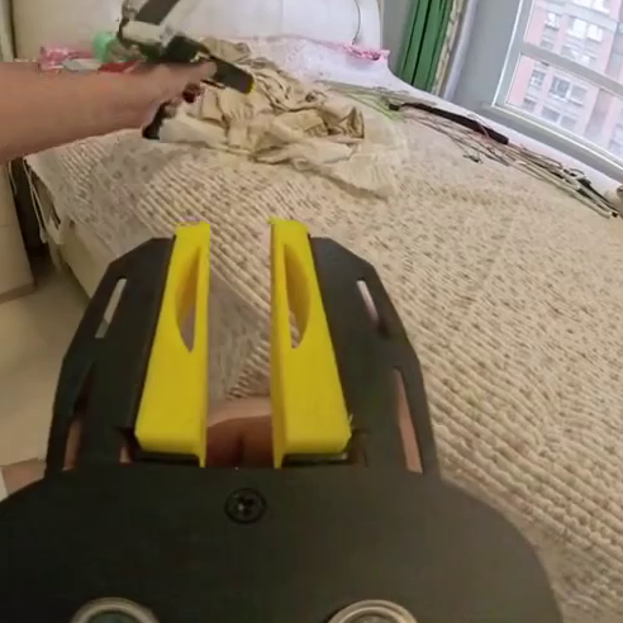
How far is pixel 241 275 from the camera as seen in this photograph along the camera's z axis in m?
0.41

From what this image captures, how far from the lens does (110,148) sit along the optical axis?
1.801 ft

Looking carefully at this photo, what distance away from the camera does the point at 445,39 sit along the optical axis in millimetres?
2192

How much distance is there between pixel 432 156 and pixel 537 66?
2522 mm

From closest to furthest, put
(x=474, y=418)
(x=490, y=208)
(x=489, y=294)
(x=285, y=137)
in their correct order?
(x=474, y=418) < (x=489, y=294) < (x=285, y=137) < (x=490, y=208)

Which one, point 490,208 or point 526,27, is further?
point 526,27

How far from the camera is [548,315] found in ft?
1.53

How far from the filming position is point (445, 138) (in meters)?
1.16

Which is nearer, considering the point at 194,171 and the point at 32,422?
the point at 194,171

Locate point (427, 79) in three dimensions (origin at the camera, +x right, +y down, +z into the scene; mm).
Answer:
(1035, -1821, 2470)

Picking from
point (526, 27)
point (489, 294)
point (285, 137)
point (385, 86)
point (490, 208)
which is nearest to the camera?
point (489, 294)

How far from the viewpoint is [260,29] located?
1212 mm

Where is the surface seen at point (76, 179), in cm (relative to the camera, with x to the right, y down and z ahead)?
(-46.3, -24.8, 57.0)

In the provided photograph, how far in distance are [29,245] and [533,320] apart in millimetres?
1417

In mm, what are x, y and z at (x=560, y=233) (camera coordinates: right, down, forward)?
(591, -147, 730)

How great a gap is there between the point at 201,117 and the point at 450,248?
1.638 feet

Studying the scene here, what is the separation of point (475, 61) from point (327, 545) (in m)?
3.34

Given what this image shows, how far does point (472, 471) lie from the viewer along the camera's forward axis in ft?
1.02

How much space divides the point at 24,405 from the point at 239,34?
1573 mm

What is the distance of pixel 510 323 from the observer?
42.7cm

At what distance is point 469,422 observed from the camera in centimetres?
32.4

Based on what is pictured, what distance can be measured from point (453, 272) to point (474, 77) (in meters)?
2.90
